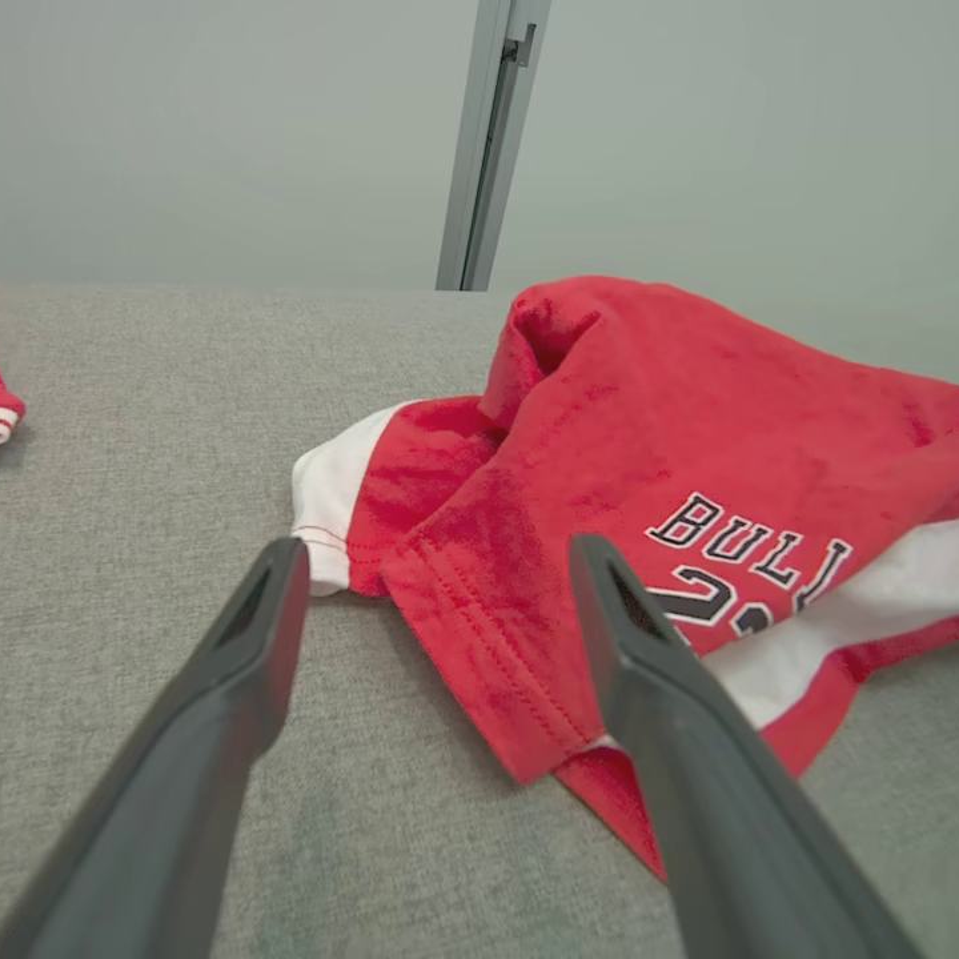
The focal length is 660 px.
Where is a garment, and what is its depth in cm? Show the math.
Pixel: (734, 440)
Endpoints: (606, 277), (840, 723)
Size in the image = sqrt((840 - 606)**2 + (723 - 277)**2) = 504 px
Physical size ~ 14.7 cm
Depth = focal length * physical size / size in the image = 660 * 14.7 / 504 = 19.2 cm
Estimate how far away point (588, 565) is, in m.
0.097
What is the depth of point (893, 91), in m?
0.706
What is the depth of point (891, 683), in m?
0.200
